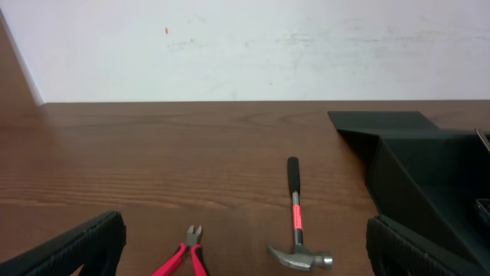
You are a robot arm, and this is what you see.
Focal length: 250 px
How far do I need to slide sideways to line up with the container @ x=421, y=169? Lining my fingers up with the container @ x=421, y=169 takes a sideways move of 23.0 centimeters to the right.
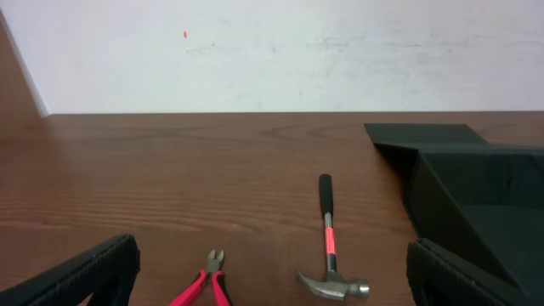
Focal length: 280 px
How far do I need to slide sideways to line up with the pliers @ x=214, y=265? Lining my fingers up with the pliers @ x=214, y=265 takes a sideways move of 5.8 centimeters to the left.
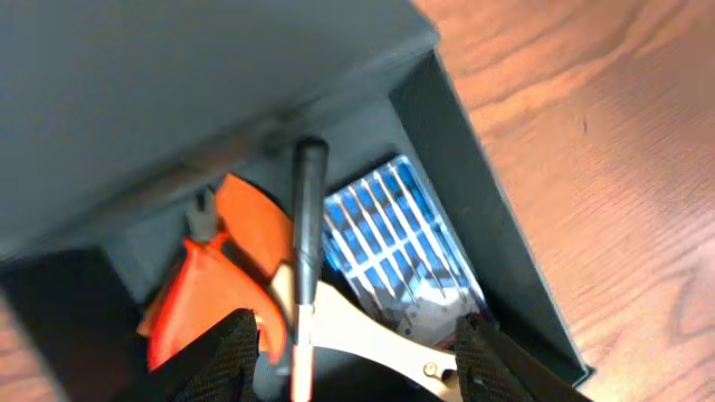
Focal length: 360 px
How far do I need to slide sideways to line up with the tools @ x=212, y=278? Lining my fingers up with the tools @ x=212, y=278 takes a sideways move of 7.5 centimeters to the left.
